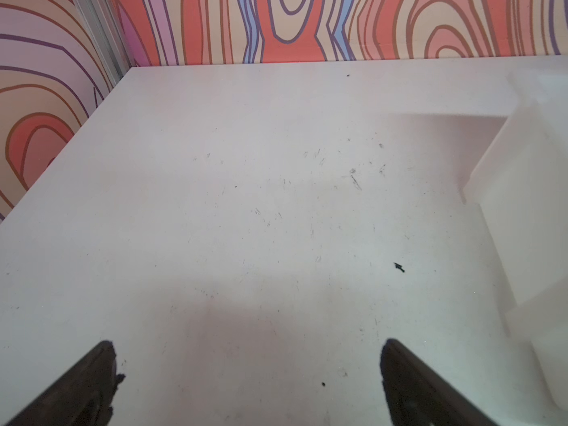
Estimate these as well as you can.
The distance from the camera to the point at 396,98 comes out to 12.3 inches.
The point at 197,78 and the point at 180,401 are 13.6 inches apart.
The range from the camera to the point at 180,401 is 5.7 inches.
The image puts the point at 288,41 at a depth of 15.3 inches.
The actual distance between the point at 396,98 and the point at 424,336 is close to 9.3 inches.
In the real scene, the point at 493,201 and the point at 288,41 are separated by 12.7 inches, point to point.
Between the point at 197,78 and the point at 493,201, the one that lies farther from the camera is the point at 197,78.
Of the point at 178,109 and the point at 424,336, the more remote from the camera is the point at 178,109.
